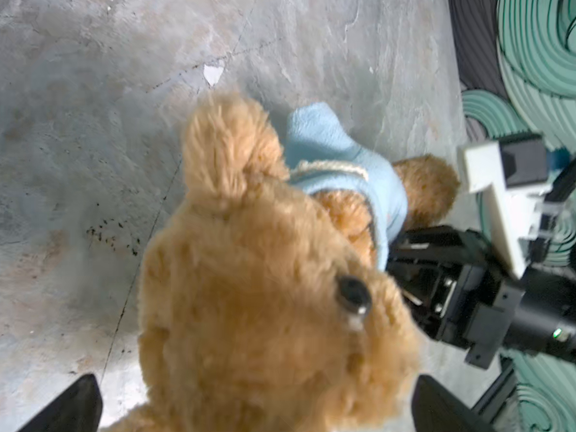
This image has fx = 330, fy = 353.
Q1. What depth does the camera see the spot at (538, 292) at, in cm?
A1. 24.5 centimeters

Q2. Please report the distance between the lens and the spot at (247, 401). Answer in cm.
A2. 10.4 centimeters

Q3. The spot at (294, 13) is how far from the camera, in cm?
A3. 32.6 centimeters

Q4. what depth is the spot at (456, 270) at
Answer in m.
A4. 0.246 meters

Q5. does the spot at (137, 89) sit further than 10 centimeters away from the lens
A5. yes

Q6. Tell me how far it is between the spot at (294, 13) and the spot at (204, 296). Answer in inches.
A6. 12.2 inches

